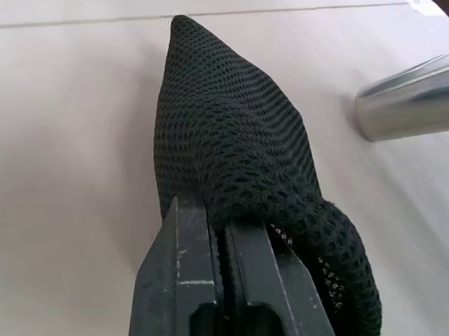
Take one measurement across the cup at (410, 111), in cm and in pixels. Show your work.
Actual size ≈ 4.7 cm
Edge pixels: (404, 71), (414, 135)
Apparent size = √((414 − 404)² + (135 − 71)²) = 65 px
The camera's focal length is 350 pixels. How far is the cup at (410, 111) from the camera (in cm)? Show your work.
Distance = focal length × actual size ÷ apparent size = 350 × 4.7 ÷ 65 = 25.3 cm
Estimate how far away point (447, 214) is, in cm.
26.8
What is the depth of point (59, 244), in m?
0.136
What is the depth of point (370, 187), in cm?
24.5
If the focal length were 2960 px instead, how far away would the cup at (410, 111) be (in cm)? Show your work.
Distance = focal length × actual size ÷ apparent size = 2960 × 4.7 ÷ 65 = 214.0 cm
